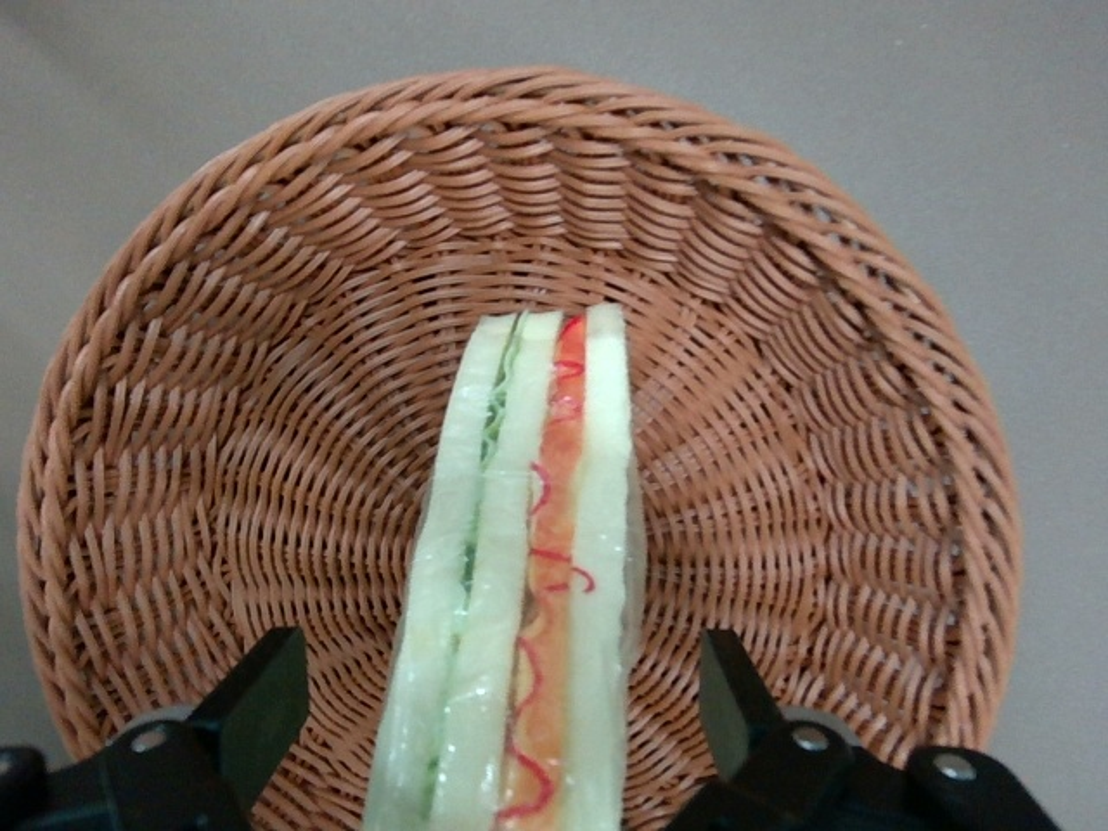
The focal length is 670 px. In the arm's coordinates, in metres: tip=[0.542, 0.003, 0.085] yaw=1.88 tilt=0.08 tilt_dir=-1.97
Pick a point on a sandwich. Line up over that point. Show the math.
Sandwich: at (520, 573)
Going straight down, the gripper lands at: (508, 639)
Gap right in the image ≈ 0.004 m
Gap up in the image ≈ 0.020 m
Image right, in the arm's axes = (cos(yaw), sin(yaw)) = (cos(1.88), sin(1.88)) = (-0.304, 0.953)
Image up, in the arm's axes = (-sin(yaw), cos(yaw)) = (-0.953, -0.304)
Move = gap right × image right + gap up × image up = 0.004 × (-0.304, 0.953) + 0.020 × (-0.953, -0.304) = (-0.020, -0.002) m
Goal = tip + move = (0.542, 0.003) + (-0.020, -0.002) = (0.522, 0.001) m
Length of the move = √((-0.020)² + (-0.002)²) = 0.02010 m
Lined up already (within 0.02 m)? 0.02010 ≥ 0.02, so no
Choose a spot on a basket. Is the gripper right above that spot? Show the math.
Basket: at (225, 418)
Going straight down, the gripper lands at: (508, 639)
Gap right in the image ≈ -0.109 m
Gap up in the image ≈ 0.047 m
Image right, in the arm's axes = (cos(yaw), sin(yaw)) = (cos(1.88), sin(1.88)) = (-0.304, 0.953)
Image up, in the arm's axes = (-sin(yaw), cos(yaw)) = (-0.953, -0.304)
Move = gap right × image right + gap up × image up = -0.109 × (-0.304, 0.953) + 0.047 × (-0.953, -0.304) = (-0.012, -0.118) m
Goal = tip + move = (0.542, 0.003) + (-0.012, -0.118) = (0.530, -0.115) m
Length of the move = √((-0.012)² + (-0.118)²) = 0.119 m
Lined up (within 0.02 m)? 0.119 ≥ 0.02, so no
